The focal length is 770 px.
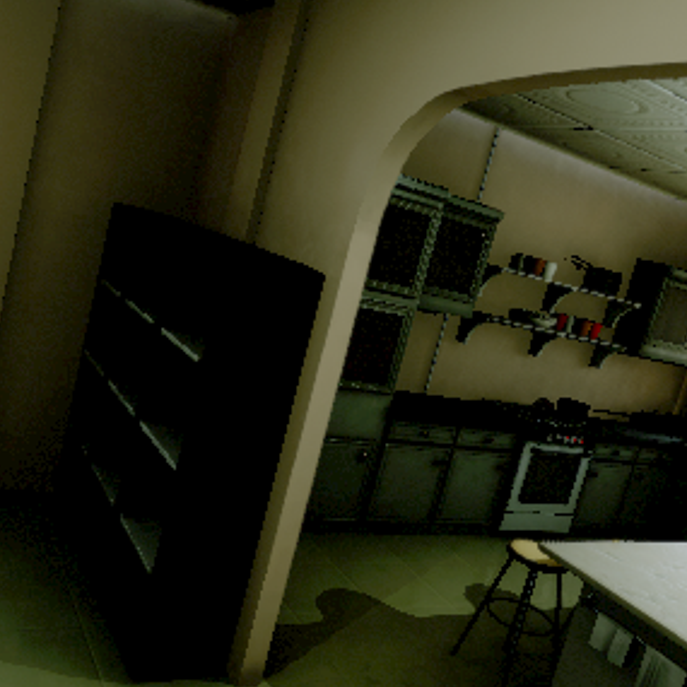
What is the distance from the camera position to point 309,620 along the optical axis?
3.72 metres

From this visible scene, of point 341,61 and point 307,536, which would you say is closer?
point 341,61

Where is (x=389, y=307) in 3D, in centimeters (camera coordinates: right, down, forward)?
(28, -21, 462)

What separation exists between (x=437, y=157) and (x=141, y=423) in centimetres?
288

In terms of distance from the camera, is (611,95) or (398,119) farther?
(611,95)

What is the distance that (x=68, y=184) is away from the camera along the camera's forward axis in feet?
13.5

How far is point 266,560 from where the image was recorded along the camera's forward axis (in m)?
3.01

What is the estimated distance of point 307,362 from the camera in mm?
2961

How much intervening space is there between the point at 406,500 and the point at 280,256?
2551 mm

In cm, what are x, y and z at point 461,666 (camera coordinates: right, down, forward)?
(57, 155, 364)

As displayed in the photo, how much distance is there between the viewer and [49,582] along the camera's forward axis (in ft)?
11.5

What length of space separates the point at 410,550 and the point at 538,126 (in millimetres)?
2835

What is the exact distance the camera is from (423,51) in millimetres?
2592

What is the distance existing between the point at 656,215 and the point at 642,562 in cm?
383

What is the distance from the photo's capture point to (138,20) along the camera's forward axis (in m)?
4.08

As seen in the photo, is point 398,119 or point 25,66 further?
point 25,66

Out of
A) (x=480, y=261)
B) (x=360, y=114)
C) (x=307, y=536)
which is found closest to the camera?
(x=360, y=114)

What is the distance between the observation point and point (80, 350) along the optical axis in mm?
4351

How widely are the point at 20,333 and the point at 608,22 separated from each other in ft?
11.1

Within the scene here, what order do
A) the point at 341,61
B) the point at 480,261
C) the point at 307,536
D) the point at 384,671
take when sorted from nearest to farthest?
the point at 341,61 → the point at 384,671 → the point at 307,536 → the point at 480,261

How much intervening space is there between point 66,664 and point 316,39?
2.70 meters

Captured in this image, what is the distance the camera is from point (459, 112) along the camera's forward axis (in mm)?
5135

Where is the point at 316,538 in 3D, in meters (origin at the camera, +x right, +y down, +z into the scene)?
(-0.15, 1.20, 4.72)
